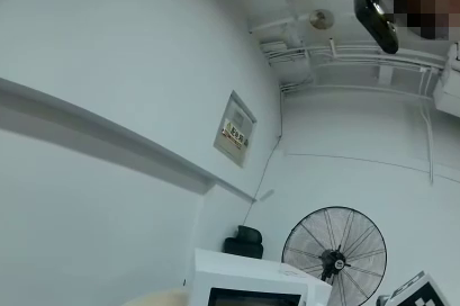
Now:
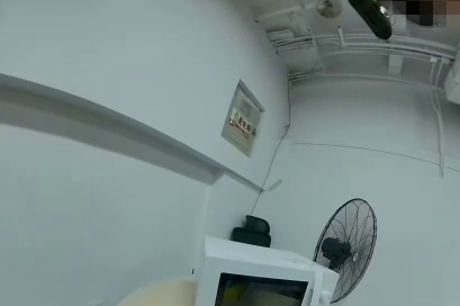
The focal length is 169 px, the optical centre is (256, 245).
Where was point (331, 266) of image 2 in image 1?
[323, 277]
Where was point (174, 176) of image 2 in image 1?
[166, 186]
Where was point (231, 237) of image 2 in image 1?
[222, 249]
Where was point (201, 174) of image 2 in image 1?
[194, 185]
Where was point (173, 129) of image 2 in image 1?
[166, 139]
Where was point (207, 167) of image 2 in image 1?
[199, 177]
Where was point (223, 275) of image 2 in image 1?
[213, 289]
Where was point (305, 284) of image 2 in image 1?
[298, 296]
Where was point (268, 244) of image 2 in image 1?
[260, 255]
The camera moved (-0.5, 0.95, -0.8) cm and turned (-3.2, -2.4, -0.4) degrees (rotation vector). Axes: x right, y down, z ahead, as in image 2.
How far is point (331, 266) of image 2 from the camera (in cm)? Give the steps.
In image 1: (323, 277)
Lens distortion: small
Corrected for the turn = (323, 277) rotated by (3.2, 2.4, 0.4) degrees = (330, 268)
Shift in y = 268 - 266 = 2 px, too small to triangulate
Depth ≈ 122.1 cm
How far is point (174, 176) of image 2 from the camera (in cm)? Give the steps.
In image 1: (166, 186)
Lens distortion: too large to triangulate
Depth ≈ 107.9 cm
